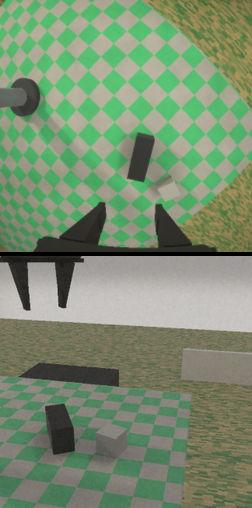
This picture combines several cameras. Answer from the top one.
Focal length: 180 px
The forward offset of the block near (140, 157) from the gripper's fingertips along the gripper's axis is 17 cm.
